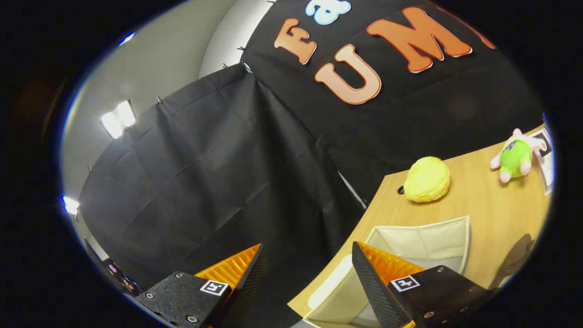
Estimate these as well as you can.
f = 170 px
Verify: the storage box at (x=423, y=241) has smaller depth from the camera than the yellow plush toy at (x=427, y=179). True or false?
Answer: True
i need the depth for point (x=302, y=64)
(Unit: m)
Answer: 0.786
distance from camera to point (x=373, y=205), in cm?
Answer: 61.2
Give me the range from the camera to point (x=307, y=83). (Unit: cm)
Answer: 84.8
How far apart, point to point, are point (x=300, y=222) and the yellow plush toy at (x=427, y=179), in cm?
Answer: 65.1
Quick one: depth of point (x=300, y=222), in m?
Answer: 0.828
